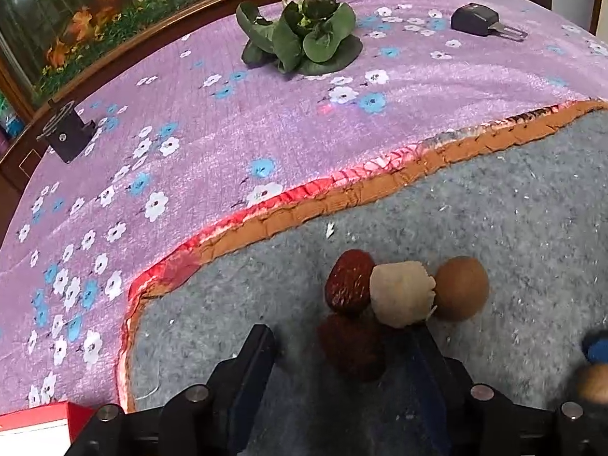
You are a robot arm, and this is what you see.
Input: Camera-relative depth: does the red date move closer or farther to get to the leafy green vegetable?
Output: Farther
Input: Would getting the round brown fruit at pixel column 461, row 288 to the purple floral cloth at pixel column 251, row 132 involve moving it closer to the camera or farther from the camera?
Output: Farther
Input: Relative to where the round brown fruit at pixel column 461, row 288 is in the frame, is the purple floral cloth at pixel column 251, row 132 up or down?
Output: Up
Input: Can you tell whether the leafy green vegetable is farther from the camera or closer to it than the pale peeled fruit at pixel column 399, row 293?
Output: Farther
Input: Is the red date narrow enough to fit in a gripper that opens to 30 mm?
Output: Yep
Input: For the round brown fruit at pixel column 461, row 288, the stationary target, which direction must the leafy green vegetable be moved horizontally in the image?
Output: Right
